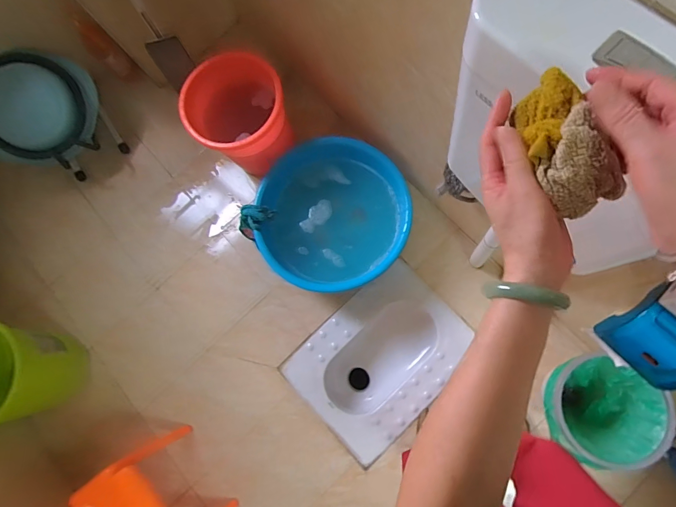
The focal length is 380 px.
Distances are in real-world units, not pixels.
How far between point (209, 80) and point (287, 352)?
2.936 feet

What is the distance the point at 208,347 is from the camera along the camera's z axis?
135.1 centimetres

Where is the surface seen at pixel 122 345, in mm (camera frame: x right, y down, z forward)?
(-731, 316, 1369)

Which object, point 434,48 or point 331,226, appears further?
point 331,226

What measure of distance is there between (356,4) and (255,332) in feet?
3.374

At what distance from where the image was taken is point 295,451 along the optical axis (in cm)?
124.6

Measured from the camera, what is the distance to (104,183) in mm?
1550

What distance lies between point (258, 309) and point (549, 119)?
4.002ft

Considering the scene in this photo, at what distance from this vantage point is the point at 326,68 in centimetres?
119.1

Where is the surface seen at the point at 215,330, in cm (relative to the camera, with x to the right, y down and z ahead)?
(-42.3, 26.9, 136.6)

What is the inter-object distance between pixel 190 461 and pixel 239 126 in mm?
1096

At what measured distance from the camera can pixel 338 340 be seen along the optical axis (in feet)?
4.192

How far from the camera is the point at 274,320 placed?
52.99 inches

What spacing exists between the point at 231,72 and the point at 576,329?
1322 mm

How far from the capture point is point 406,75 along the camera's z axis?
0.830 metres

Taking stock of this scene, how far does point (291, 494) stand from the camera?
1.209 metres

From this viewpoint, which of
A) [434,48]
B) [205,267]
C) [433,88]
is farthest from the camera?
[205,267]

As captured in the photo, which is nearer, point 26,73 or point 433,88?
point 433,88

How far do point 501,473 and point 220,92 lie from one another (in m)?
1.248

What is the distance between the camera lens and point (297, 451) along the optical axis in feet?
4.083

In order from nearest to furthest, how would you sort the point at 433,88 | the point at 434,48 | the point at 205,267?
the point at 434,48
the point at 433,88
the point at 205,267

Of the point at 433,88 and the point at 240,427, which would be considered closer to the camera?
the point at 433,88

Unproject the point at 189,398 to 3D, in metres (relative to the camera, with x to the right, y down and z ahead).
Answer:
(-0.489, 0.481, 1.310)
